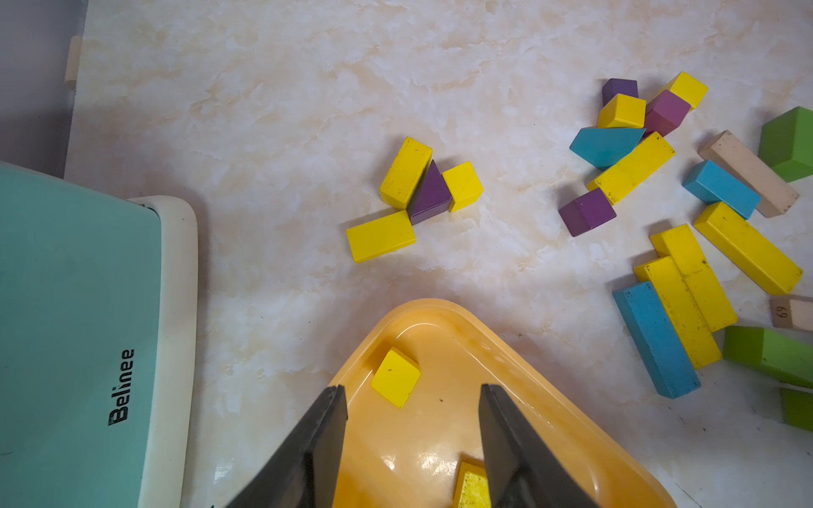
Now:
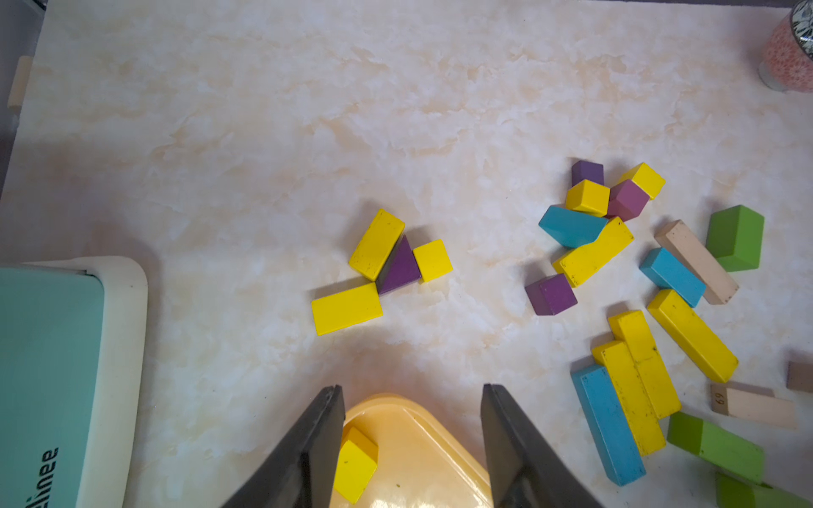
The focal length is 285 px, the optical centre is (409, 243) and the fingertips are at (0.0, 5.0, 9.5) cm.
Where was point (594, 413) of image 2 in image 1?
[640, 328]
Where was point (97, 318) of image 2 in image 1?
[157, 244]
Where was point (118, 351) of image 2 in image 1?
[177, 275]
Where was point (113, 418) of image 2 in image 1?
[176, 333]
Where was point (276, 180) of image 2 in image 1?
[305, 124]
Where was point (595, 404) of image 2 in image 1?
[641, 319]
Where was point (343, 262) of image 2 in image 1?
[374, 196]
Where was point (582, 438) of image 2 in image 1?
[628, 356]
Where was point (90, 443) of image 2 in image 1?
[160, 352]
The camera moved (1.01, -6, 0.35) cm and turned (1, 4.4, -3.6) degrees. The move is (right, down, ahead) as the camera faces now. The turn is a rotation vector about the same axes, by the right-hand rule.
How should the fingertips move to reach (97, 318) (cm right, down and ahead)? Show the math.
In image 1: (157, 244)
Lens distortion: small
Corrected for the turn = (157, 244) rotated by (-1, -4.4, 3.6) degrees = (115, 231)
Shift in y = 231 - 318 = -87 px
Pixels from centre = 231 - 243 = -12 px
Depth = (focal length · move down - pixels from centre · move ahead) / shift = (285 · (-6) - (-12) · 0.35) / (-87) = (-1710 - (-4.2)) / (-87) = -1705.8 / (-87) = 19.6 cm
Right of the camera ≈ -21.6 cm
Down from the camera ≈ 4.9 cm
Offset = (right, down, depth) - fingertips = (-21.6, 4.9, 19.6) - (0.0, 5.0, 9.5) = (-21.6, -0.1, 10.1) cm
Between the fingers? no
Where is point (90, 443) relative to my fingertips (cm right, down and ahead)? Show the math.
In image 1: (160, 352)
Lens distortion: small
Corrected for the turn = (160, 352) rotated by (-1, -4.4, 3.6) degrees = (109, 348)
Shift in y = 348 - 443 = -95 px
Pixels from centre = 348 - 243 = 105 px
Depth = (focal length · move down - pixels from centre · move ahead) / shift = (285 · (-6) - 105 · 0.35) / (-95) = (-1710 - 36.75) / (-95) = -1746.75 / (-95) = 18.4 cm
Right of the camera ≈ -20.6 cm
Down from the camera ≈ 12.2 cm
Offset = (right, down, depth) - fingertips = (-20.6, 12.2, 18.4) - (0.0, 5.0, 9.5) = (-20.6, 7.2, 8.9) cm
Between the fingers? no
